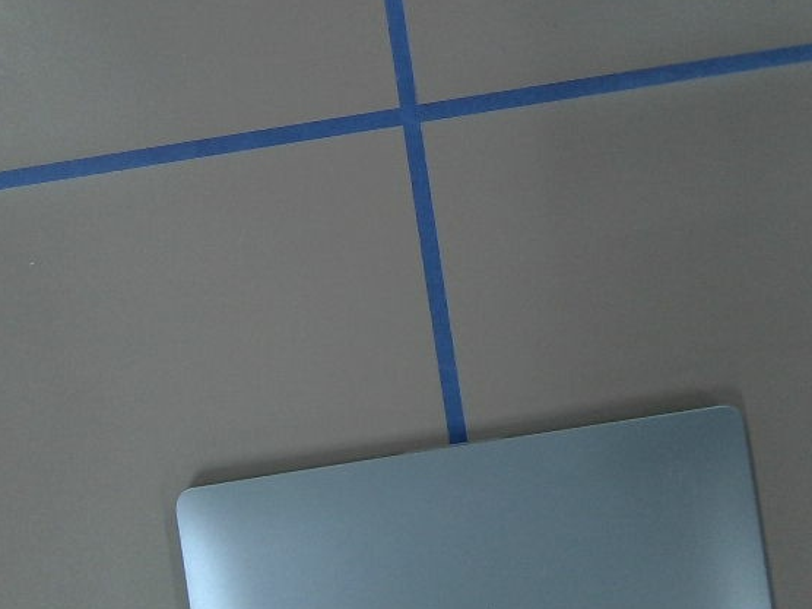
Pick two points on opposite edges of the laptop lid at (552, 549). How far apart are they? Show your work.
Real size ≈ 30.5 cm
Edges: (189, 602), (757, 520)
Apparent size = √((757 - 189)² + (602 - 520)²) = 574 px
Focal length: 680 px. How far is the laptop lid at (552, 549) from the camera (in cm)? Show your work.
Distance from the camera = focal length × real size / apparent size = 680 × 30.5 / 574 = 36.1 cm
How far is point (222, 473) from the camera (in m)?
0.38
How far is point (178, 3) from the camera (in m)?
0.38
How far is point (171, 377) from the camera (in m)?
0.38
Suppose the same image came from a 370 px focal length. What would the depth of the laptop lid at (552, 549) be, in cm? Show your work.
Distance from the camera = focal length × real size / apparent size = 370 × 30.5 / 574 = 19.7 cm
